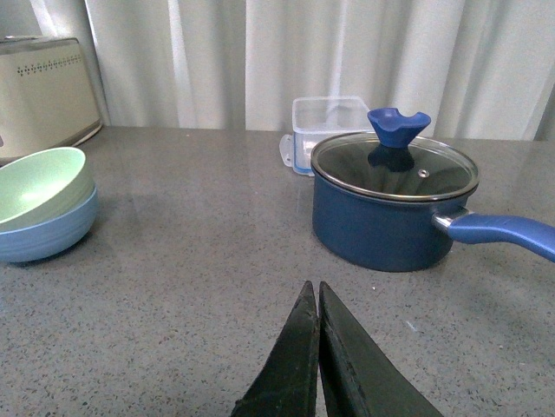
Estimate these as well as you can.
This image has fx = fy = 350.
Input: Am I right that pixel [179, 290] is closer to the camera than pixel [504, 128], or not?
Output: yes
Input: Which one's further back, pixel [199, 387] or the whole pot seen at [391, 204]?
Output: Looks like the whole pot seen at [391, 204].
Input: From where the camera stands, is pixel [295, 395] or pixel [225, 385] closer?
Output: The nearer one is pixel [295, 395].
Input: what's the real distance the whole pot seen at [391, 204] to pixel [295, 395]
Answer in centimeters. No need to be exact.
Output: Somewhere around 26 cm.
Input: How far off is pixel [133, 362] from whoever took this picture in centimeters? No need to be exact.
Output: Looks like 26 cm.
